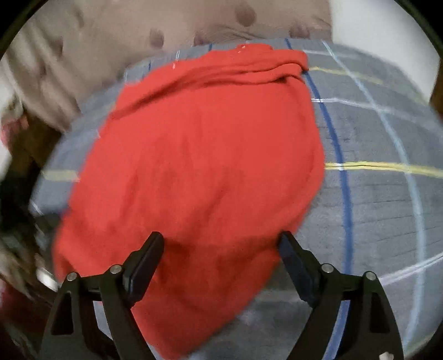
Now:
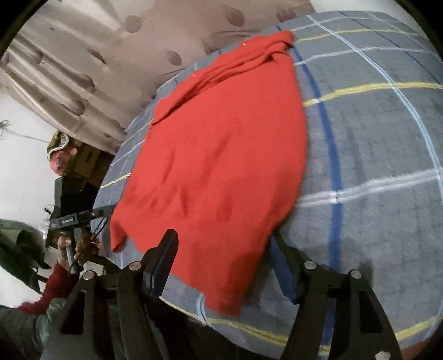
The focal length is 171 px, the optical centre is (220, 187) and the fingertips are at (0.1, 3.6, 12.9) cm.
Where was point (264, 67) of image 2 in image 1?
[273, 88]
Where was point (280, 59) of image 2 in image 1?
[295, 85]
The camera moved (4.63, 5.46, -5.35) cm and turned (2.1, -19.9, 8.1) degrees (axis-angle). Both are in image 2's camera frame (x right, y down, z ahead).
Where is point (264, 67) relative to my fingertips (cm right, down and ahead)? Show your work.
Match in image 1: (273, 88)
Lens distortion: noticeable, but triangulation still works here
Corrected for the turn = (273, 88) rotated by (-2.1, 19.9, -8.1) degrees = (329, 68)
Parallax in x = 329 − 264 = 65 px
Pixels from centre = 329 − 220 = 109 px
Depth = (focal length × move right − pixels from centre × move ahead) ÷ parallax = (171 × 4.63 − 109 × (-5.35)) ÷ 65 = (791.73 − (-583.15)) ÷ 65 = 1374.88 ÷ 65 = 21.2 cm
Right of the camera ≈ 6.7 cm
Down from the camera ≈ -18.7 cm
From the fingertips = (right, down, depth) − fingertips = (6.7, -18.7, 21.2) − (0.1, 3.6, 12.9) = (6.6, -22.3, 8.3) cm
Between the fingers? no
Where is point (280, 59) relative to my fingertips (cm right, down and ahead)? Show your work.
Match in image 1: (295, 85)
Lens distortion: noticeable, but triangulation still works here
Corrected for the turn = (295, 85) rotated by (-2.1, 19.9, -8.1) degrees = (359, 54)
Parallax in x = 359 − 280 = 79 px
Pixels from centre = 359 − 220 = 139 px
Depth = (focal length × move right − pixels from centre × move ahead) ÷ parallax = (171 × 4.63 − 139 × (-5.35)) ÷ 79 = (791.73 − (-743.65)) ÷ 79 = 1535.38 ÷ 79 = 19.4 cm
Right of the camera ≈ 9.1 cm
Down from the camera ≈ -19.6 cm
From the fingertips = (right, down, depth) − fingertips = (9.1, -19.6, 19.4) − (0.1, 3.6, 12.9) = (9.0, -23.2, 6.5) cm
Between the fingers? no
